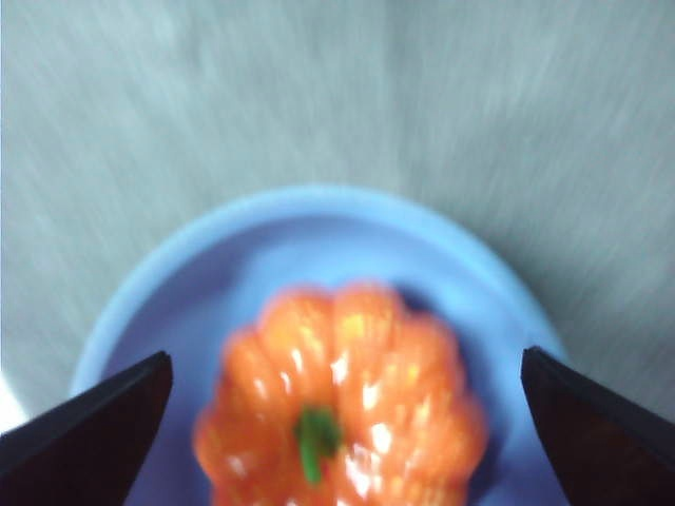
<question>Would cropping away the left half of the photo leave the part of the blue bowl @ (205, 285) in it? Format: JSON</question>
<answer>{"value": "no"}</answer>
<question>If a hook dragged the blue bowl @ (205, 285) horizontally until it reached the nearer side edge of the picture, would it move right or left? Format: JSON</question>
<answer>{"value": "left"}</answer>
